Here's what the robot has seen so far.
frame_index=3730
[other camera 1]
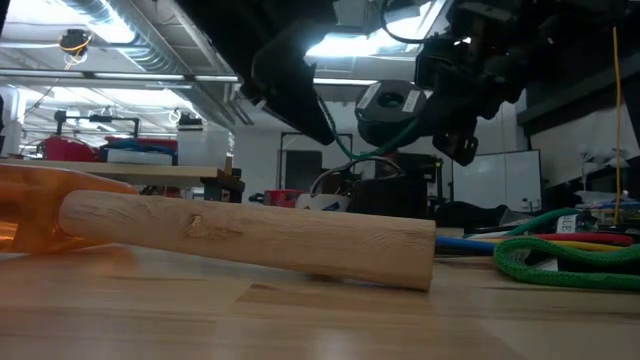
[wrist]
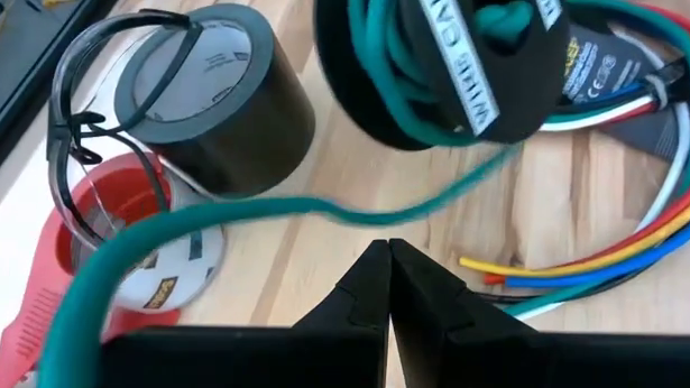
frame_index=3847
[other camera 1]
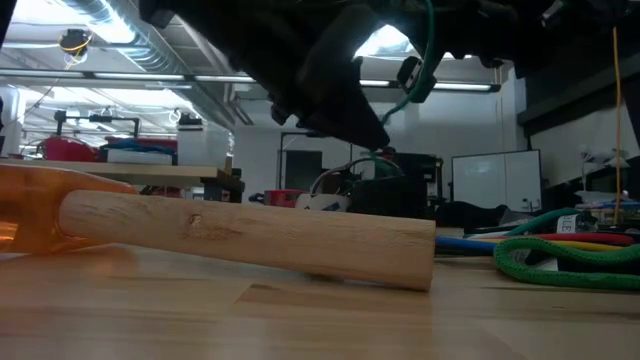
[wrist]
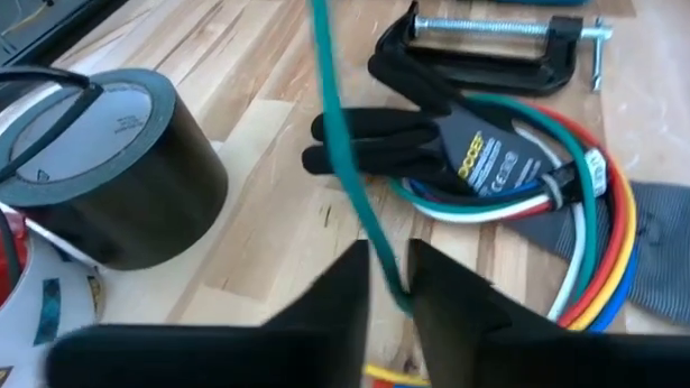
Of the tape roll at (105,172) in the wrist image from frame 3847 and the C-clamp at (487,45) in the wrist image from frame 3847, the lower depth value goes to the tape roll.
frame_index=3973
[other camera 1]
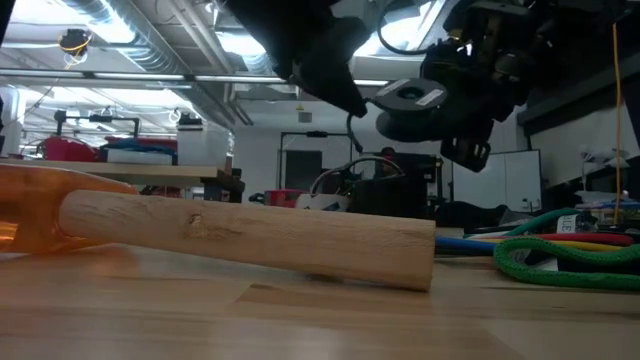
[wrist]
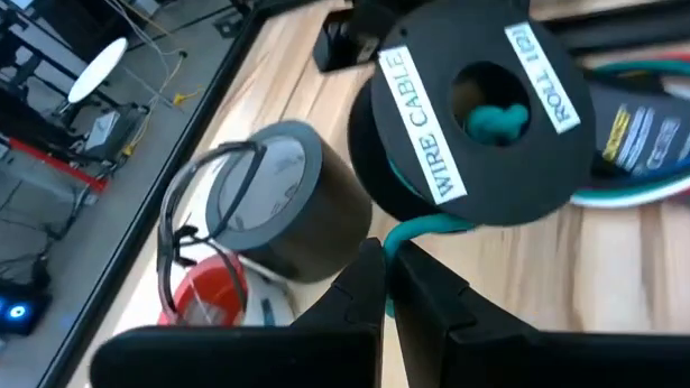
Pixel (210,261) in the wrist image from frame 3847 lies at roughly nine inches from the camera.
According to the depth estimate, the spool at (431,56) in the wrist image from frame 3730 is three inches from the camera.
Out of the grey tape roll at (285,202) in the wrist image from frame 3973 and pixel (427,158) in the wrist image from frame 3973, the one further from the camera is the grey tape roll at (285,202) in the wrist image from frame 3973.
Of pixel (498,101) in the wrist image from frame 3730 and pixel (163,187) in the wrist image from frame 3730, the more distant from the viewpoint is pixel (163,187) in the wrist image from frame 3730.
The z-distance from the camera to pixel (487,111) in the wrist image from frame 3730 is three inches.
